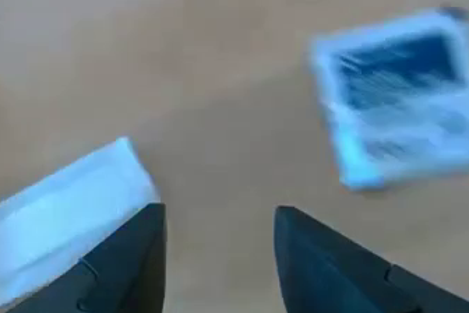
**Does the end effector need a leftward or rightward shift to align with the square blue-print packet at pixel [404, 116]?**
Right.

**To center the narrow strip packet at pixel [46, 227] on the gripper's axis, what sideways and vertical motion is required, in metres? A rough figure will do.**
Left: 0.07 m / down: 0.04 m.

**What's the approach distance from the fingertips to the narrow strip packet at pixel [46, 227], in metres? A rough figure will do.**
0.08 m.

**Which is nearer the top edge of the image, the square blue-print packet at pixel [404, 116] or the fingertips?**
The square blue-print packet at pixel [404, 116].

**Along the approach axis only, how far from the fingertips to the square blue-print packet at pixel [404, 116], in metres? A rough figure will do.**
0.07 m.

